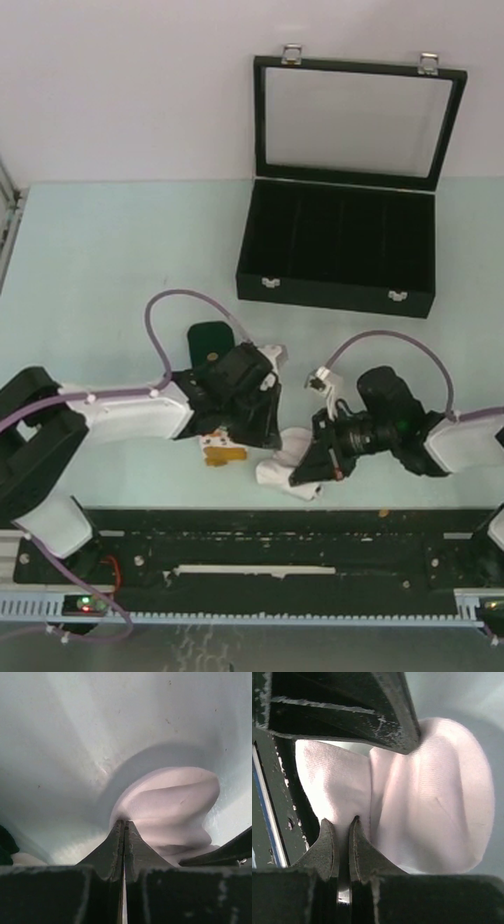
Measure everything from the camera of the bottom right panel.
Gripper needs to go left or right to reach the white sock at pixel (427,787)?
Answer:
right
